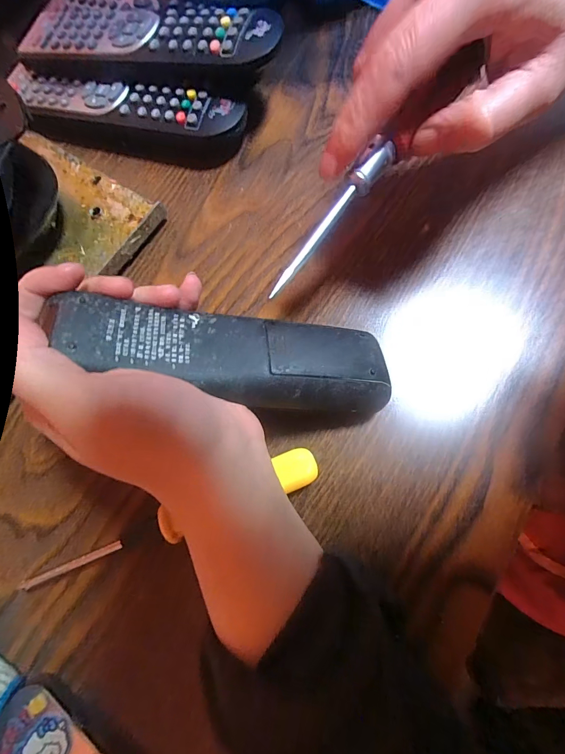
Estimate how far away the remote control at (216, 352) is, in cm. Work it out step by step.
Opposite edges: (43, 330), (389, 379)
True size across the line of sight: about 15.1 cm
Size in pixels = sqrt((389 - 43)^2 + (379 - 330)^2) = 349 px
Focal length: about 360 px
Distance from the camera = focal length * true size / size in pixels = 360 * 15.1 / 349 = 15.6 cm
